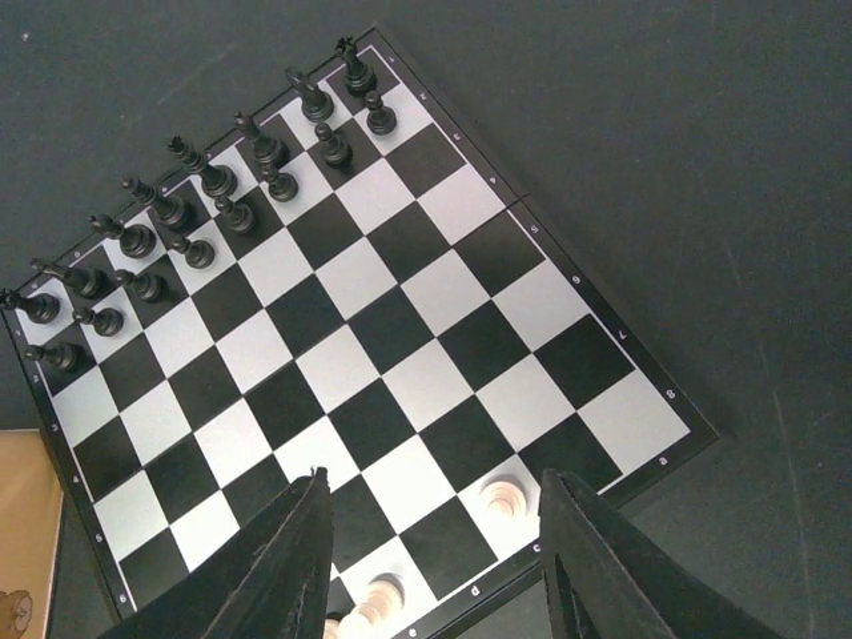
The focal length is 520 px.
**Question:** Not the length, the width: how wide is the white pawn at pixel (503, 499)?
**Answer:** 1.9 cm

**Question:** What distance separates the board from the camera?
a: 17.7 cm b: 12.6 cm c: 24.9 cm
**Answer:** c

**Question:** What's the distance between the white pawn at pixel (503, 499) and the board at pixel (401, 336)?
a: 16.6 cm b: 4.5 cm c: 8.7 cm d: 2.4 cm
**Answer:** c

